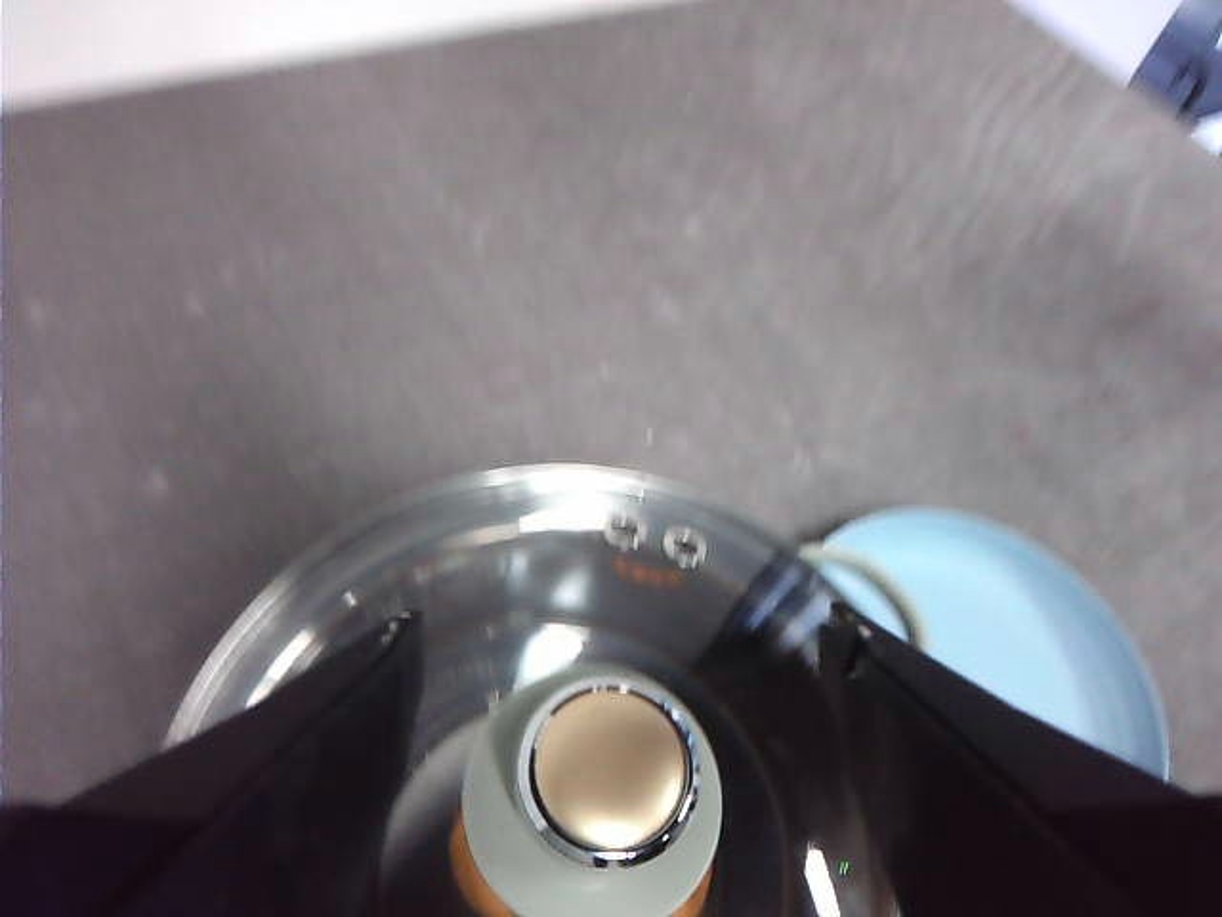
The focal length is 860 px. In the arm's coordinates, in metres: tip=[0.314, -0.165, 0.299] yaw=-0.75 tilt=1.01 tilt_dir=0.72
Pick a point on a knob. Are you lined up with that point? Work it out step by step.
Knob: at (611, 770)
Going straight down, the gripper lands at: (569, 805)
Offset right in the picture: about 0.010 m
Offset up in the picture: about 0.008 m
Picture right, in the arm's axes = (cos(yaw), sin(yaw)) = (cos(-0.75), sin(-0.75)) = (0.732, -0.682)
Picture up, in the arm's axes = (-sin(yaw), cos(yaw)) = (0.682, 0.732)
Move = offset right * picture right + offset up * picture up = 0.010 * (0.732, -0.682) + 0.008 * (0.682, 0.732) = (0.013, -0.001) m
Target = tip + move = (0.314, -0.165) + (0.013, -0.001) = (0.327, -0.166) m
Length of the move = sqrt(0.013^2 + (-0.001)^2) = 0.013 m
Lined up (within 0.02 m)? 0.013 < 0.02, so yes
